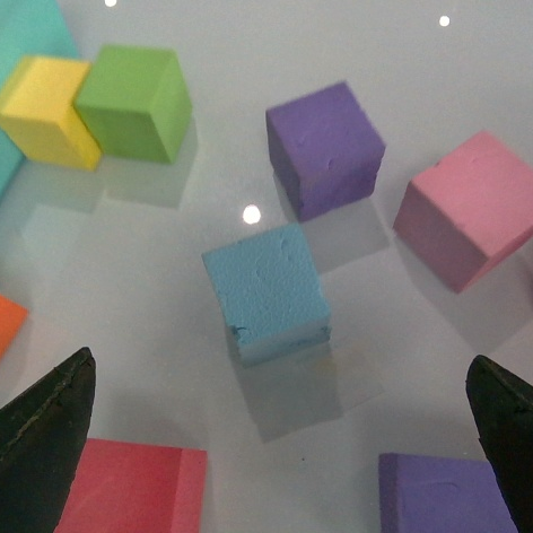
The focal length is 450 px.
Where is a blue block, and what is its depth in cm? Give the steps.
Position in the image: (264, 279)
Endpoints: (223, 311), (318, 279)
Size in pixels = sqrt((318 - 223)^2 + (311 - 279)^2) = 100 px
True size: about 5.3 cm
Depth = focal length * true size / size in pixels = 450 * 5.3 / 100 = 23.9 cm
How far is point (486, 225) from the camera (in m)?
0.246
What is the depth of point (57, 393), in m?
0.081
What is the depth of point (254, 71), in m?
0.401
